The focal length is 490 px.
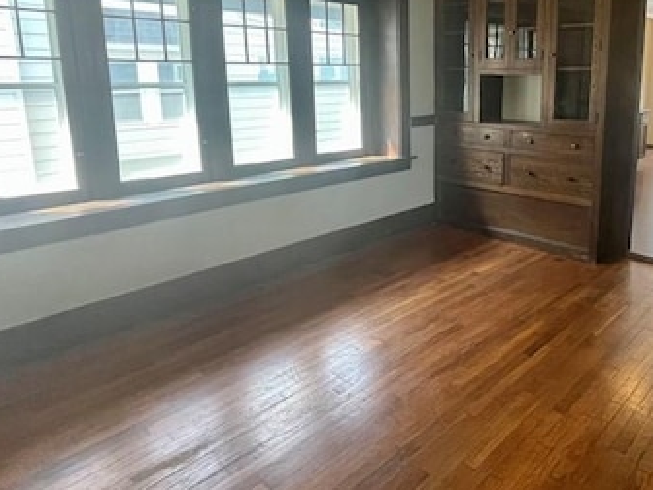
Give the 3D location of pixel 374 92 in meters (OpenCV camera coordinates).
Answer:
(0.42, -1.31, 4.06)

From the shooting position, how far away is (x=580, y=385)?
7.01ft

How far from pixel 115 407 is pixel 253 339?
2.17 feet

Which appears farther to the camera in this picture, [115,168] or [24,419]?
[115,168]

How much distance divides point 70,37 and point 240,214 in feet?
4.40

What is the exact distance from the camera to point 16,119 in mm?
2819

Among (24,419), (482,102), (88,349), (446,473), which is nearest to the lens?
(446,473)

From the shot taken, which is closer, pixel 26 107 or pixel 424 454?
pixel 424 454

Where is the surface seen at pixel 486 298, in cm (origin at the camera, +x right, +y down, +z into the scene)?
(103, 33, 303)

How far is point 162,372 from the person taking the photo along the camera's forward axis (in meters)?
2.68

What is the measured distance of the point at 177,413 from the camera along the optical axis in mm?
2364

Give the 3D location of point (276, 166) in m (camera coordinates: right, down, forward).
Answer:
(-0.32, -0.60, 3.71)

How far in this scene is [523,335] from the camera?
259cm

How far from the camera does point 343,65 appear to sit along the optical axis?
12.7 feet

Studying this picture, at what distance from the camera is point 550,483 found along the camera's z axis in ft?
5.61

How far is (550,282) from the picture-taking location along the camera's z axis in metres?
3.15

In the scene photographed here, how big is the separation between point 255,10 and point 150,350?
2182 millimetres

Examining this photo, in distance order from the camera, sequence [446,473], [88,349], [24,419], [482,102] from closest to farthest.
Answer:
[446,473] → [24,419] → [88,349] → [482,102]

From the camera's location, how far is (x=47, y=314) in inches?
115

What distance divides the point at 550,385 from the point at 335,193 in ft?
7.13

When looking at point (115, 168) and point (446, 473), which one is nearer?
point (446, 473)

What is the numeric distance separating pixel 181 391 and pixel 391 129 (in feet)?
8.28

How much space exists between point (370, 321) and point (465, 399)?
33.4 inches
